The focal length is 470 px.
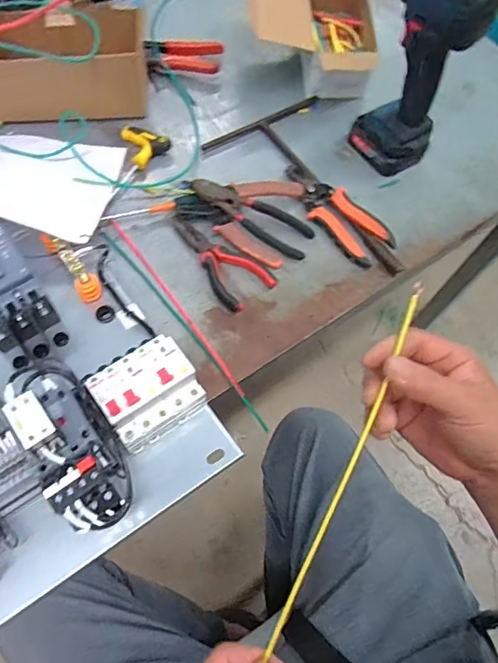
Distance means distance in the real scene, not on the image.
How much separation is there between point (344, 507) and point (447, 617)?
149mm

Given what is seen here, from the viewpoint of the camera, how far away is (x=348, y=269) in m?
0.58

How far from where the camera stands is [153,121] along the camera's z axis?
0.69 m

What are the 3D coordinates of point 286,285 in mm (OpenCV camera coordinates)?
(42, -53, 569)

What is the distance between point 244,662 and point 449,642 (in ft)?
0.85

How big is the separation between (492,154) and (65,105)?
0.59 m

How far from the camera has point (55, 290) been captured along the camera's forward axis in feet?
1.77

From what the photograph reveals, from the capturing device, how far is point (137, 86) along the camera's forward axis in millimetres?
659

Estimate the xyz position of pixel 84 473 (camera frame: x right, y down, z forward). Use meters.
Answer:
(-0.125, 0.107, 0.337)

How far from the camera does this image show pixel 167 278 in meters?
0.56

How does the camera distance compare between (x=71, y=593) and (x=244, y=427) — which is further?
(x=244, y=427)

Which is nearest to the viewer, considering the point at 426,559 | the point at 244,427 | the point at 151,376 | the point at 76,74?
the point at 151,376

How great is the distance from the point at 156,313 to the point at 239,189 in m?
0.19

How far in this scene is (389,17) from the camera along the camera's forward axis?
0.68m

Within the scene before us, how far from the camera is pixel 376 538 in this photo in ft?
1.78

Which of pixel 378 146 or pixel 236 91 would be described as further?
pixel 236 91

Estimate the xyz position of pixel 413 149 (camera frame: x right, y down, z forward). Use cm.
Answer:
(20.3, -22.4, 62.9)

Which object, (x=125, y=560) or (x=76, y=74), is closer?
(x=76, y=74)

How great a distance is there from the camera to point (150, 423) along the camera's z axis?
419mm

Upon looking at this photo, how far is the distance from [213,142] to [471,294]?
2.807 feet

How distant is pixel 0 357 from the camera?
19.19 inches

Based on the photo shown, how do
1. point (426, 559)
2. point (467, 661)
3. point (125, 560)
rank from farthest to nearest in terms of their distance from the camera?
1. point (125, 560)
2. point (426, 559)
3. point (467, 661)

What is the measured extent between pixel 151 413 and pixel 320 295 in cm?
25.5
